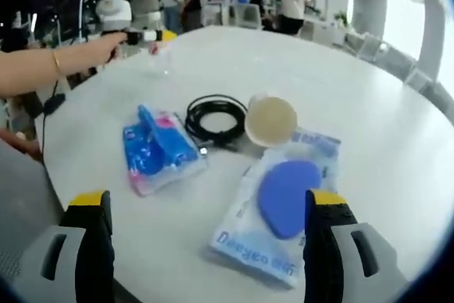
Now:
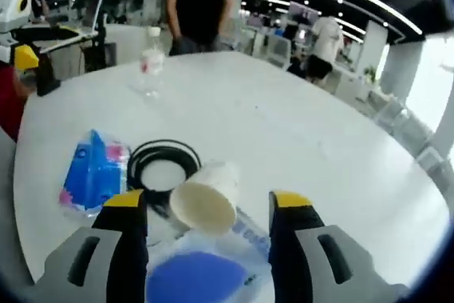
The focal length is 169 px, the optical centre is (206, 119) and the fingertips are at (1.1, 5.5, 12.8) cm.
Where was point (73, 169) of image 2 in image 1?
[129, 152]
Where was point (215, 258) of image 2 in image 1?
[294, 163]
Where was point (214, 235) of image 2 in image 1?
[283, 148]
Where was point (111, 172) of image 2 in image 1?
[172, 135]
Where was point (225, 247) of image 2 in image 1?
[295, 154]
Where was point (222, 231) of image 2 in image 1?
[287, 143]
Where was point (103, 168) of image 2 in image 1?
[163, 135]
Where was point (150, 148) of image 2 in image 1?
[197, 105]
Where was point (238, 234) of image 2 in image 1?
[298, 142]
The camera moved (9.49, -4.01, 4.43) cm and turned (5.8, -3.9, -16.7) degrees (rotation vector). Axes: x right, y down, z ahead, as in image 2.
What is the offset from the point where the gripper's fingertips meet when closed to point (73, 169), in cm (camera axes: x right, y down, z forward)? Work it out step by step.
Match in image 1: (129, 152)
Lens distortion: too large to triangulate
Depth ≈ 19.3 cm
Right of the camera ≈ -20.5 cm
Down from the camera ≈ 7.9 cm
From the fingertips = (right, down, depth) - fingertips = (-20.5, 7.9, 19.3) - (1.1, 5.5, 12.8) = (-21.6, 2.4, 6.5) cm
Is that point where the fingertips would close? no
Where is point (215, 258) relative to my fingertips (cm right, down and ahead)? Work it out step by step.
Match in image 1: (294, 163)
Lens distortion: too large to triangulate
Depth ≈ 13.7 cm
Right of the camera ≈ 0.9 cm
Down from the camera ≈ 15.1 cm
From the fingertips = (right, down, depth) - fingertips = (0.9, 15.1, 13.7) - (1.1, 5.5, 12.8) = (-0.2, 9.6, 0.9) cm
Is that point where the fingertips would close? no
